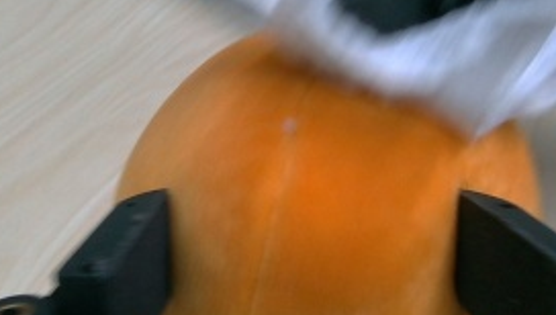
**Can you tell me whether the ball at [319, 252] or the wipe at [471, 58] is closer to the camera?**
ball

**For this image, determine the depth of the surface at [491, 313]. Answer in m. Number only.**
0.078

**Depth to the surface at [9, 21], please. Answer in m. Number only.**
0.290

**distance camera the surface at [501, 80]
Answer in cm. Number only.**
9.9

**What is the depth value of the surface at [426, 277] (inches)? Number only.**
3.3

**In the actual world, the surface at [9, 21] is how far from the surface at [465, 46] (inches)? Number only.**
11.6

